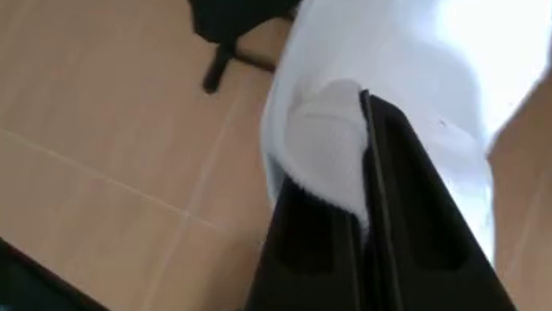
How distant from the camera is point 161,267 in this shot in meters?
1.337

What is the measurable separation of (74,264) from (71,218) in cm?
12.3

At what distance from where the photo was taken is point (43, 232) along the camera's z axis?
144.4 cm

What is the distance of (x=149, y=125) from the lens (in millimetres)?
1442

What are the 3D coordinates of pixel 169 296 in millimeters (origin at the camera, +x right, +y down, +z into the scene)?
(-261, 350, 1314)

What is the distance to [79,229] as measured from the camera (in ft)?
4.653

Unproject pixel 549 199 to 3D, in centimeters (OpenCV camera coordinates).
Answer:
(67.9, 11.0, 121.1)

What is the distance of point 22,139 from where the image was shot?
5.023 feet

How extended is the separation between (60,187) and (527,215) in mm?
1240

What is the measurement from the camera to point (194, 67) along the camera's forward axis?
1.442 m

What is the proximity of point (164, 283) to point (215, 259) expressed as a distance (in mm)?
142

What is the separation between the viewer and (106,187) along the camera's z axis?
4.683 ft

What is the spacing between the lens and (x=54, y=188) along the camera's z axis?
1467 mm

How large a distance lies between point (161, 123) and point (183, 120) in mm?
66

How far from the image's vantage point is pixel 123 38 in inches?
59.50

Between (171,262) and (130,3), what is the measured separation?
769 mm

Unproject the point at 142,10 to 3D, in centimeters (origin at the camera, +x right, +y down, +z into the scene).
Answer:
(-38.7, -42.9, 151.9)

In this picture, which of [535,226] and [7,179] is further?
[7,179]

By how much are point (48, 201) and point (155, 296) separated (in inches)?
16.56
